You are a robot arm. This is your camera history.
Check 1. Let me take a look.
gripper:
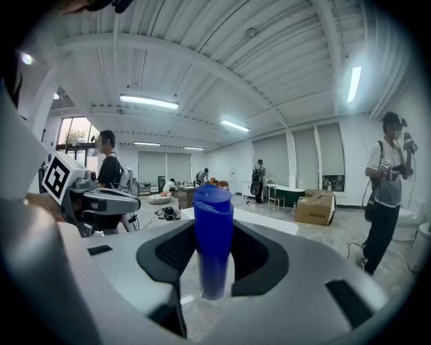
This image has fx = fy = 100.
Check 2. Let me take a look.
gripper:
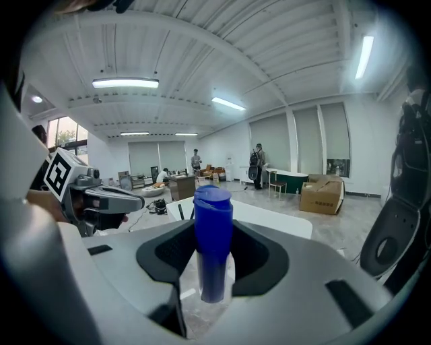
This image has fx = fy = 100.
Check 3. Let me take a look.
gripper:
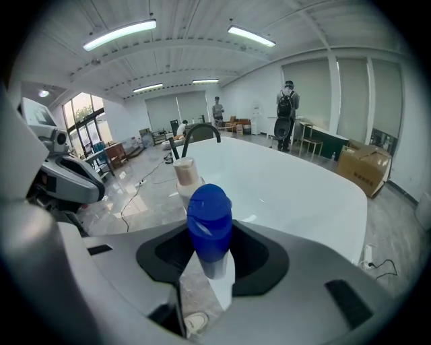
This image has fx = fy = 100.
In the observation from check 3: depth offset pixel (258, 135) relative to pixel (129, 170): 1.54 meters
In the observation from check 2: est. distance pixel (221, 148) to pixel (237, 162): 1.33 meters
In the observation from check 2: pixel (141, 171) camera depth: 5.09 meters
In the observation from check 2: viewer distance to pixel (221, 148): 5.52 meters
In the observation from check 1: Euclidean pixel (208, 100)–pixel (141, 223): 3.45 meters
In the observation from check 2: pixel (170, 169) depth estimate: 5.73 meters
